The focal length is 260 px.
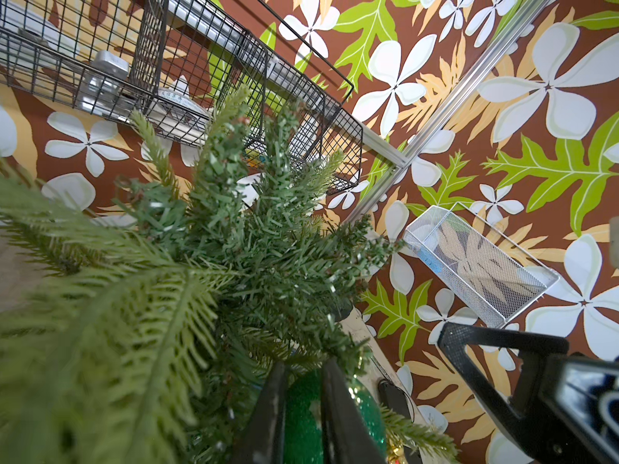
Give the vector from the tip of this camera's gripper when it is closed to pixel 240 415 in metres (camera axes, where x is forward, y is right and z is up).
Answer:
(0.017, -0.028, -0.025)

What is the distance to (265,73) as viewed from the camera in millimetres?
388

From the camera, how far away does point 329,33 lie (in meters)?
0.436

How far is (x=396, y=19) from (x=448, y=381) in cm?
78.6

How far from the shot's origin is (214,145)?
0.322 ft

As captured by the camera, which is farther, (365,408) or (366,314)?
(366,314)

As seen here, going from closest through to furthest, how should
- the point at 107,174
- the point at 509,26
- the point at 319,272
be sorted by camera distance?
1. the point at 319,272
2. the point at 107,174
3. the point at 509,26

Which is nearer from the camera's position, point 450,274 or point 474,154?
point 450,274

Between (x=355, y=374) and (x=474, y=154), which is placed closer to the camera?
(x=355, y=374)

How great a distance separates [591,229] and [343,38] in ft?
1.977

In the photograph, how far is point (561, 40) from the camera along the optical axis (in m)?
0.594

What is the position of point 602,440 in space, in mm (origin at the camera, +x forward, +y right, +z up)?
(83, 91, -61)

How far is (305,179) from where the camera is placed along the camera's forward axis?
188 millimetres

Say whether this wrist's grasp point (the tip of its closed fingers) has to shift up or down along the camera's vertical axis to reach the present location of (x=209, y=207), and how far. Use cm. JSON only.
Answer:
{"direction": "up", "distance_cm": 5.9}

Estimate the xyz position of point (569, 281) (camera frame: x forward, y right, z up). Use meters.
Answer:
(0.548, 0.537, -0.096)

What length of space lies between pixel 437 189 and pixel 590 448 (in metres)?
0.736

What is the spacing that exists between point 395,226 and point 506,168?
0.305 meters

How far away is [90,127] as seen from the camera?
36.5cm

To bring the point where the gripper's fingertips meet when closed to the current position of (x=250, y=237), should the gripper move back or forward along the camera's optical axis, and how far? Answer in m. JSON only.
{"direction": "forward", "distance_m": 0.048}

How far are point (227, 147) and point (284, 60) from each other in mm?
367

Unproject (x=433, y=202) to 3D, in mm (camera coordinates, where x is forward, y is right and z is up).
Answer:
(751, 353, 80)

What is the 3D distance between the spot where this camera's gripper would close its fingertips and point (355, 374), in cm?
1.9

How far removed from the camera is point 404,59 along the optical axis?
554 mm

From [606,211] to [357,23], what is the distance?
0.589 m

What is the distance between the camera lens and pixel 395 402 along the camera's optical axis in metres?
0.595

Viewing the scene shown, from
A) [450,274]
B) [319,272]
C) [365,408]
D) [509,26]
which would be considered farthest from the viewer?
[509,26]

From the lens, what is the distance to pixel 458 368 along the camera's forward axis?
6.00 inches
